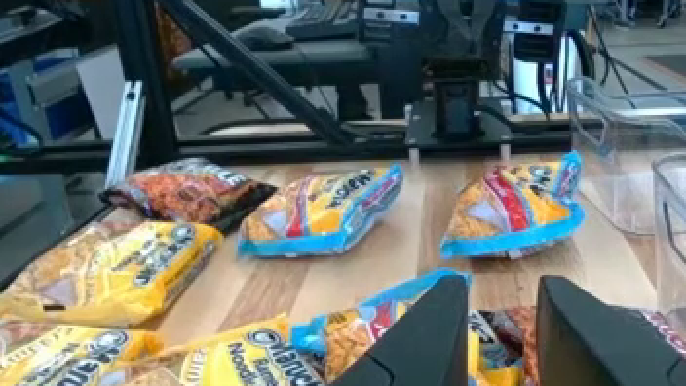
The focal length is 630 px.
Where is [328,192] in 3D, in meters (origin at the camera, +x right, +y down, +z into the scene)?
(-0.011, -0.001, 0.572)

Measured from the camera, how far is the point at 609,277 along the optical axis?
1.508 ft

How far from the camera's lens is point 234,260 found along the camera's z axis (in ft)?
1.87

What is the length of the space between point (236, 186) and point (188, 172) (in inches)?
2.00

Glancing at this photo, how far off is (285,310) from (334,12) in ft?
4.33

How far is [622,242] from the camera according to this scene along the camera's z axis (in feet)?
1.66

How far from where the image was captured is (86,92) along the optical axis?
10.656 feet

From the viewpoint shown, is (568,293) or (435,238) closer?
(568,293)

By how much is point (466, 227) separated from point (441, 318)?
0.43m

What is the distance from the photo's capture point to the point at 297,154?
0.83 m

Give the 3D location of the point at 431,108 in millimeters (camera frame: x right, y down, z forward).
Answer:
(126, -119, 886)

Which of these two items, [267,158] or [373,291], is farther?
[267,158]

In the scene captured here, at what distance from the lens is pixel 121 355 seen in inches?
15.79

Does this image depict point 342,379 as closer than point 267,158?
Yes

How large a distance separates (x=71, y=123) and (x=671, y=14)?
430.1 cm

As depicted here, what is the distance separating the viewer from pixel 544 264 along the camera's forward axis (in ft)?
1.61

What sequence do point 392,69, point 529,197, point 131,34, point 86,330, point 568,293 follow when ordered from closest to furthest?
point 568,293 → point 86,330 → point 529,197 → point 131,34 → point 392,69

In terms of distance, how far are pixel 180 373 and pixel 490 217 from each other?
26.2 centimetres

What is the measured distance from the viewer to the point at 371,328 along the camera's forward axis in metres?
0.35

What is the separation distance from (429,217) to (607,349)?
545mm

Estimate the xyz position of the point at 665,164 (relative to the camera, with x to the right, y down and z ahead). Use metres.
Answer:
(0.207, -0.018, 0.380)

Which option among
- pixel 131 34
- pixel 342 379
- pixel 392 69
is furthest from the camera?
pixel 392 69

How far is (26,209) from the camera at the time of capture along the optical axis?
317.6 cm
